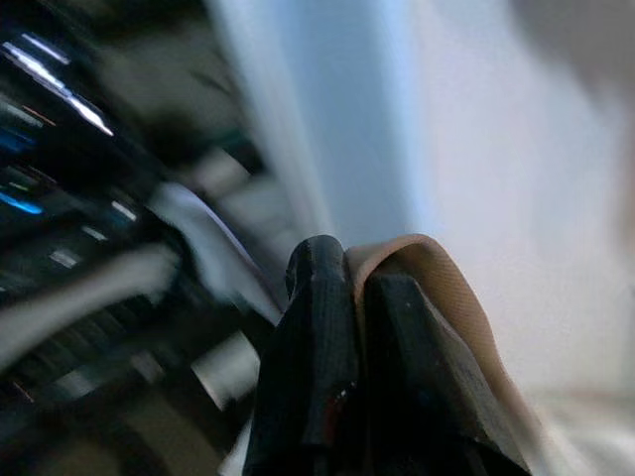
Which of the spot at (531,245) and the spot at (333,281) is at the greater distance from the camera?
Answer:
the spot at (531,245)
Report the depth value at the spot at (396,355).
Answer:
about 2.4 in
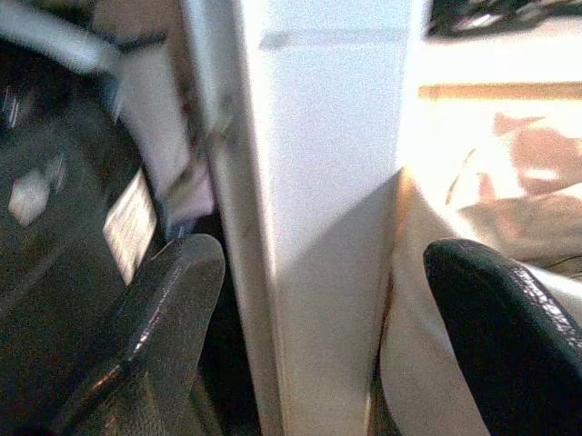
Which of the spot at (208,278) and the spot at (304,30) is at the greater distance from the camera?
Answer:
the spot at (304,30)
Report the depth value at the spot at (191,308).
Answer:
about 3.2 in
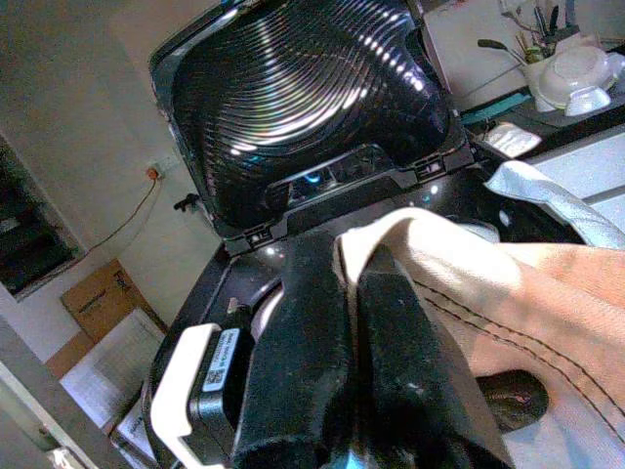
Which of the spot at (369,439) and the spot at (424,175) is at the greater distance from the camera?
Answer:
the spot at (424,175)
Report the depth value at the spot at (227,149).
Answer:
about 27.1 in
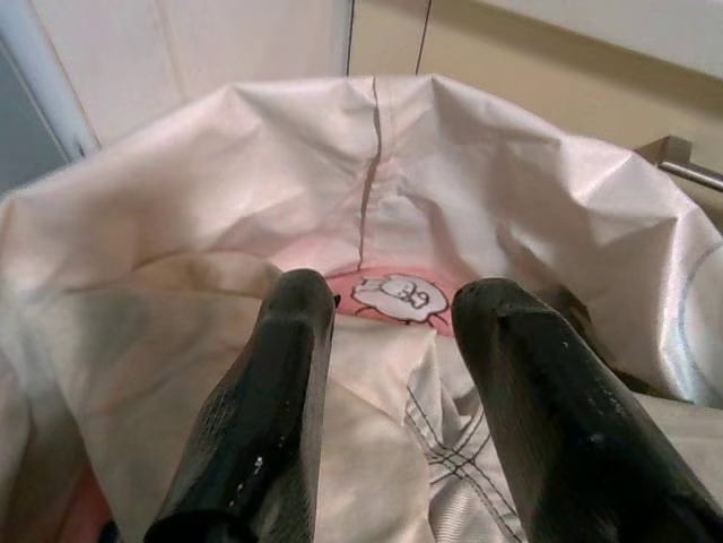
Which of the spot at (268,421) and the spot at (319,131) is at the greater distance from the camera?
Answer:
the spot at (319,131)
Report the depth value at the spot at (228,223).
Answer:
about 8.9 in
